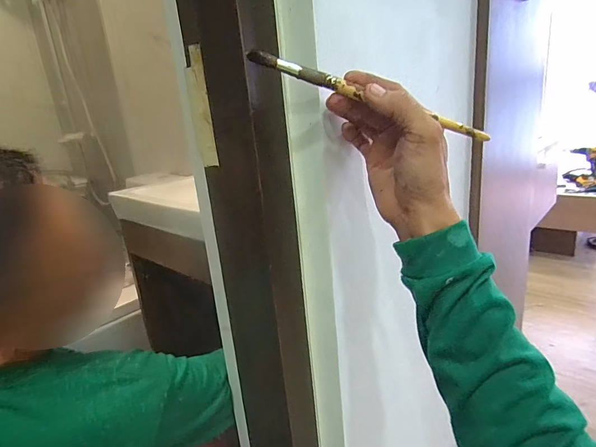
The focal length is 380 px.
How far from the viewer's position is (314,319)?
0.430m

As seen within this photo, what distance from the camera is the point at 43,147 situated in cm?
240.4

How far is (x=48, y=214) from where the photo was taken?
0.367 meters

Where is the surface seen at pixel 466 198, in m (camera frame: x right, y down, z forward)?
(0.301, -0.045, 0.675)

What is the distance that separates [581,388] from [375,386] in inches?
52.51

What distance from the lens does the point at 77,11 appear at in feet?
6.433

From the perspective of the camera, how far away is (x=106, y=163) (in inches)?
80.66

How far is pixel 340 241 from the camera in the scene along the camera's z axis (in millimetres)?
400

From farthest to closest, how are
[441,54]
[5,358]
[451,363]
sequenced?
1. [441,54]
2. [5,358]
3. [451,363]

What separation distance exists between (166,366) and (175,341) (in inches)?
24.01

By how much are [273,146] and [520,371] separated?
28.5cm

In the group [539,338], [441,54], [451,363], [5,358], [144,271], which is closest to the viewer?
[451,363]

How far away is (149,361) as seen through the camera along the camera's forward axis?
476mm

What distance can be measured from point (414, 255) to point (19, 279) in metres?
0.355

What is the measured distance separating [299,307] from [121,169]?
1870 mm

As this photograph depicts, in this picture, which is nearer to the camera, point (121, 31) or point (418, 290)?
point (418, 290)

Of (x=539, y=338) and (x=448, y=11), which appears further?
(x=539, y=338)

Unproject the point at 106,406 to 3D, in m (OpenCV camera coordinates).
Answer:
(-0.213, 0.204, 0.420)

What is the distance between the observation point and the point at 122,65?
5.795 ft

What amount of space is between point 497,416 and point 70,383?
0.420 meters

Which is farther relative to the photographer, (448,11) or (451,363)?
(448,11)

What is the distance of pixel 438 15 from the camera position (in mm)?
502

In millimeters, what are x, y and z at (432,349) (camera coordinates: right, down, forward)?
(113, 106, 317)
